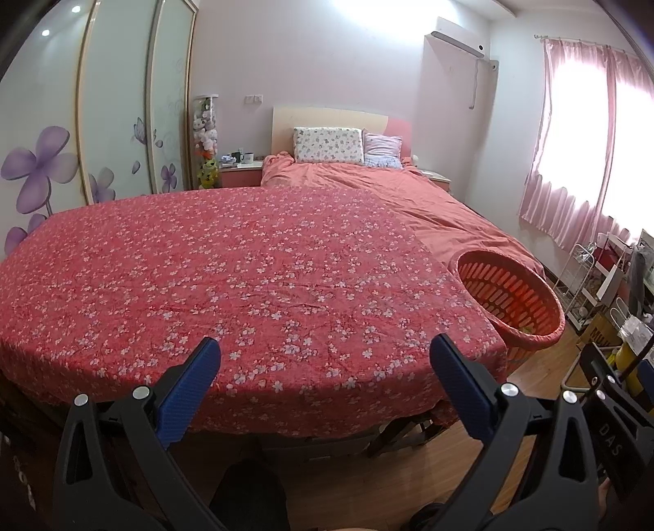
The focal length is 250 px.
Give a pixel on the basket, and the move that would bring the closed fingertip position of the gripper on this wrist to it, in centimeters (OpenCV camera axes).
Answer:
(511, 302), offset (45.4, 5.3, 36.1)

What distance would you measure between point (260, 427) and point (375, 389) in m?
0.12

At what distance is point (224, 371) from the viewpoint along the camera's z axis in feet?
0.68

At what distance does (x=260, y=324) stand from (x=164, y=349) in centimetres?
11.0

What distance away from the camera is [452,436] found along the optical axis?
2.557 feet

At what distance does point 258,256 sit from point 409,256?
0.25m

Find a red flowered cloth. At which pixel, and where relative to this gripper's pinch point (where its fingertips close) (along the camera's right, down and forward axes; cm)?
(245,277), offset (-10.8, -2.1, 19.6)

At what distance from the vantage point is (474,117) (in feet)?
8.09

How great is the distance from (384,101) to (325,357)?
2.86 m

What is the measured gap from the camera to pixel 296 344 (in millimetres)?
246

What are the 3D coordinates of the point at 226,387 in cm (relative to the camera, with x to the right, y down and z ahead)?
(-8.8, 10.7, 19.3)

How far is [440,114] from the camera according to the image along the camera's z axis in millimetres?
2420

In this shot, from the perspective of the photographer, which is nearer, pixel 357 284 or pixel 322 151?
pixel 357 284

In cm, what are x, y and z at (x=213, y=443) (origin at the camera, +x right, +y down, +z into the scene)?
(-41.8, 65.7, 70.2)

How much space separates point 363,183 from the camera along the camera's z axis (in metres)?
1.80

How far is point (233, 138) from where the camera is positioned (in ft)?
7.32

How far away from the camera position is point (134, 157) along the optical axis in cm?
120.1

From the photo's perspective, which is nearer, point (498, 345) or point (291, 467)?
point (498, 345)

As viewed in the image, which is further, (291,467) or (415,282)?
(291,467)
